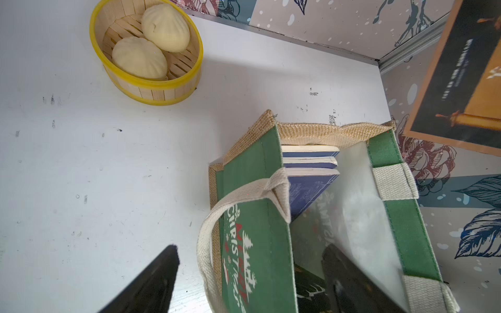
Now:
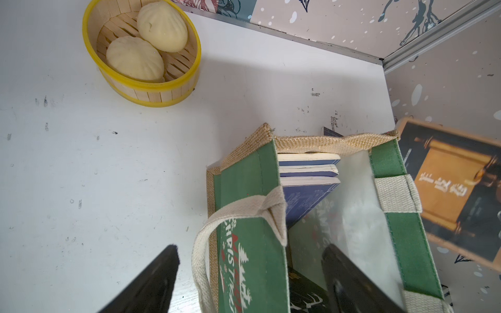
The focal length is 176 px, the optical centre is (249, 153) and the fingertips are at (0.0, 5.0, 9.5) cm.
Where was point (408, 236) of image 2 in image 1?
[406, 222]
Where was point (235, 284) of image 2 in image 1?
[240, 272]
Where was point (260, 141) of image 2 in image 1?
[263, 128]
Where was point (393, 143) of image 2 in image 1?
[389, 133]
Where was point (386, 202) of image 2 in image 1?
[384, 190]
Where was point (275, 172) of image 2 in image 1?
[279, 155]
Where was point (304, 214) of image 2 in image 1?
[305, 208]
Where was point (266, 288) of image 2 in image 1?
[271, 267]
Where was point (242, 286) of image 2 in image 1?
[247, 272]
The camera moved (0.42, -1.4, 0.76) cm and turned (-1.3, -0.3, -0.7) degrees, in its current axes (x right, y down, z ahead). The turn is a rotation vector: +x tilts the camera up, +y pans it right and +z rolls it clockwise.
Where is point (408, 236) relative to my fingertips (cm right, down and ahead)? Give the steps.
Same point in image 1: (406, 222)
Lens distortion: small
Without the rotation = (406, 222) rotated by (1.3, 0.3, 0.7) degrees = (405, 220)
Shift in y = 220 − 236 = -16 px
Pixels from centre = 220 − 153 = 67 px
Depth = (focal length × move down − pixels from centre × move ahead) / shift = (176 × (-1.4) − 67 × 0.76) / (-16) = (-246.4 − 50.92) / (-16) = -297.32 / (-16) = 18.6 cm
Right of the camera ≈ 16.9 cm
Down from the camera ≈ 8.3 cm
From the fingertips = (right, down, depth) − fingertips = (16.9, 8.3, 18.6) − (0.0, 5.0, 9.5) = (16.9, 3.3, 9.1) cm
Between the fingers? no
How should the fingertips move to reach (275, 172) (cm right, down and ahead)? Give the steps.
Same point in image 1: (279, 155)
Lens distortion: small, but non-square pixels can throw off triangulation
Depth ≈ 13.0 cm
Right of the camera = (x − centre x) × depth / focal length = (275 − 249) × 13.0 / 176 = 1.9 cm
Down from the camera = (y − centre y) × depth / focal length = (172 − 153) × 13.0 / 176 = 1.4 cm
From the fingertips = (right, down, depth) − fingertips = (1.9, 1.4, 13.0) − (0.0, 5.0, 9.5) = (1.9, -3.6, 3.5) cm
Between the fingers? no
